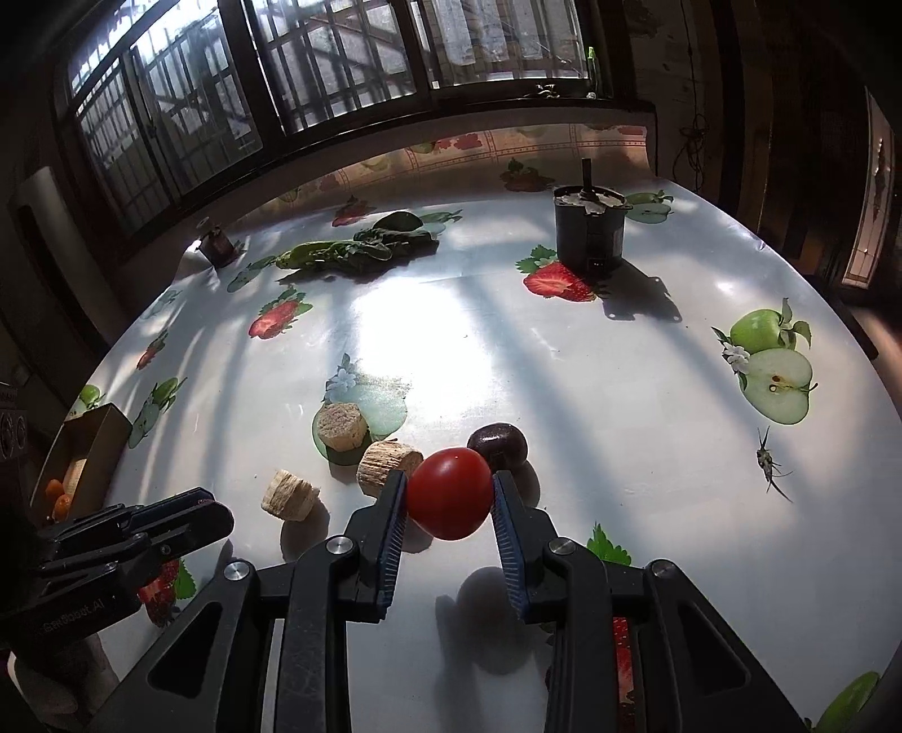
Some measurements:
camera frame is x right, y down, z forward. where is the pale round slice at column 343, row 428, in centimetres?
Answer: (-5.2, 2.0, 17.1)
